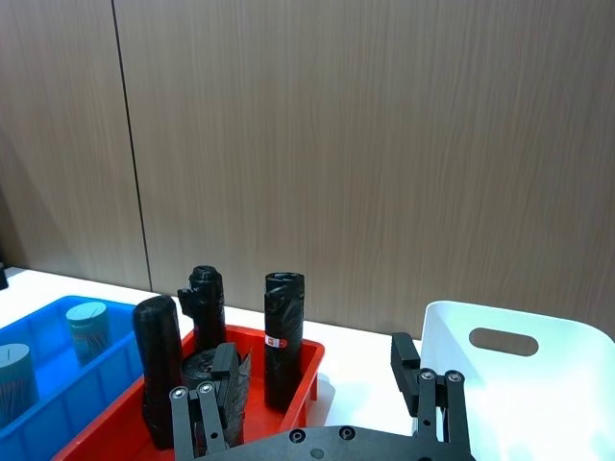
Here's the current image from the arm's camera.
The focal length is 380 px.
- distance point (55, 436) and point (258, 292)
(Unit: inches)
- The distance from point (55, 436) to point (258, 292) is 13.7 inches.
- How much is the distance from point (512, 218) to point (156, 133) in inches?
- As the crow flies, point (512, 218) to point (156, 133) is 22.3 inches.
- Who's farther from the camera here, point (508, 116) or point (156, 133)?
- Between point (508, 116) and point (156, 133), the more distant from the lens is point (156, 133).
- Does point (378, 220) or point (55, 436) sit farther from the camera?
- Given point (378, 220) and point (55, 436), the farther one from the lens is point (378, 220).
- What depth would a depth sensor at the camera report for point (258, 292) in inches?
- The z-distance from the camera to point (258, 292) is 26.4 inches.
